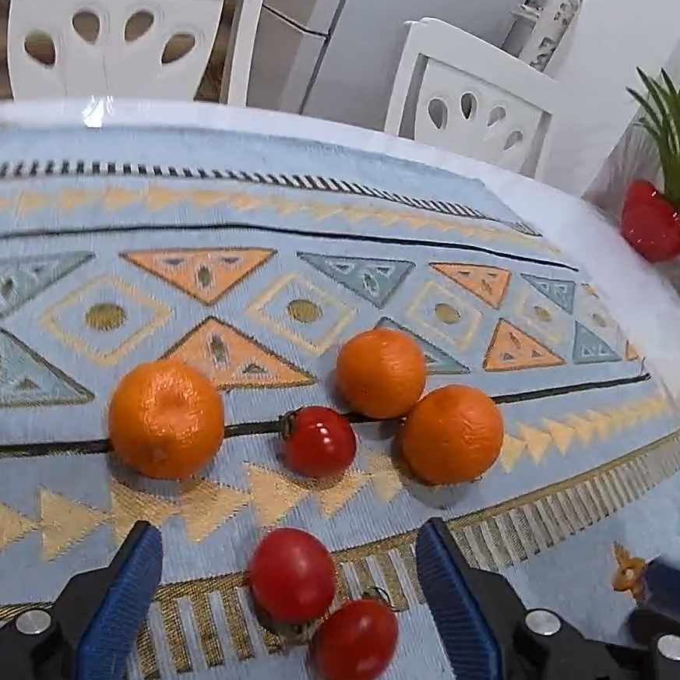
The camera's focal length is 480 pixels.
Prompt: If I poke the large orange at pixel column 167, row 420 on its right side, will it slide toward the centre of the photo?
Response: no

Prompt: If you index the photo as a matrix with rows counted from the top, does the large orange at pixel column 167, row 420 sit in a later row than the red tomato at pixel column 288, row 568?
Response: no

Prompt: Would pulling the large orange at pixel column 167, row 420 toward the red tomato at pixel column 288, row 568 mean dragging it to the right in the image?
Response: yes

